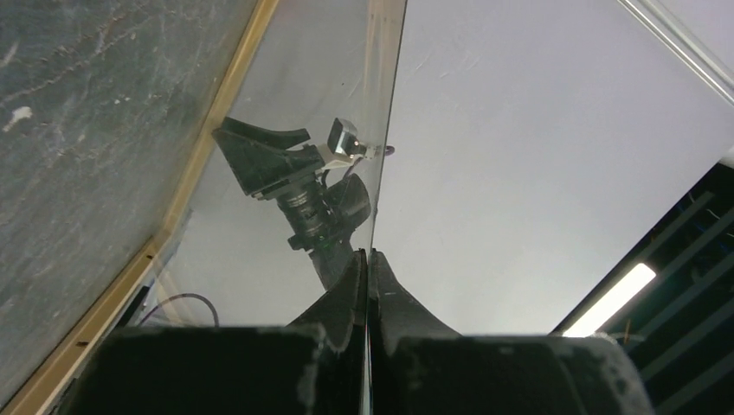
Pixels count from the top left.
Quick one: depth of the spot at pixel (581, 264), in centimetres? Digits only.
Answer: 89.3
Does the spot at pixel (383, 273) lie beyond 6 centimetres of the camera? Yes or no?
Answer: yes
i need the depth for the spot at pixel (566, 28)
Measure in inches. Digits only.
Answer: 25.2
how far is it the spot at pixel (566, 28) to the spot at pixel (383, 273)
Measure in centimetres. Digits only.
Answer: 70.4
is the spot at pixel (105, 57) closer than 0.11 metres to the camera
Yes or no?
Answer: no
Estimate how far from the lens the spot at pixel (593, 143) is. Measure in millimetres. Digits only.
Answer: 746
